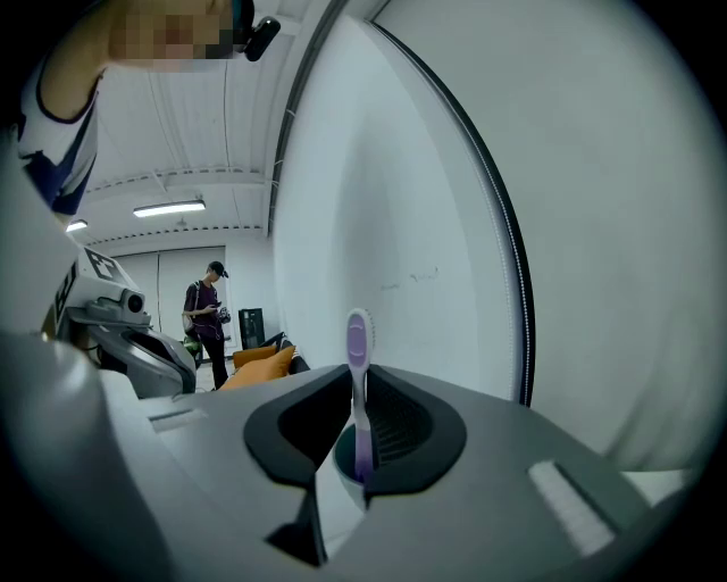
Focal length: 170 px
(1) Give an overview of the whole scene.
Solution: The view looks past a grey gripper with dark jaws and a toothbrush between them, in a room with white walls and a white ceiling. On the left, a person with a blurred face is close to the camera, near a second grey device with a black and white marker. Further back, someone in a cap and dark clothes stands near an orange cushion or seat.
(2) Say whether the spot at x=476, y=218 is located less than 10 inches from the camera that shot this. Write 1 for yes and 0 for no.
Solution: 1
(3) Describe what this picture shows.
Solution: A fisheye view from a gripper shows a purple and white toothbrush upright between its dark jaws, with a white wall beside it and people in the room.
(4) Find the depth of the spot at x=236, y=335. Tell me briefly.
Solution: The depth of the spot at x=236, y=335 is 123.7 inches.
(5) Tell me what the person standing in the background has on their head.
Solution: A dark cap.
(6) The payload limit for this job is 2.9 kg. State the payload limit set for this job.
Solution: 2.9 kg
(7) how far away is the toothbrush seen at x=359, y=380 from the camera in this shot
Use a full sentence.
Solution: The camera's distance to the toothbrush seen at x=359, y=380 comes out to 3.9 inches.
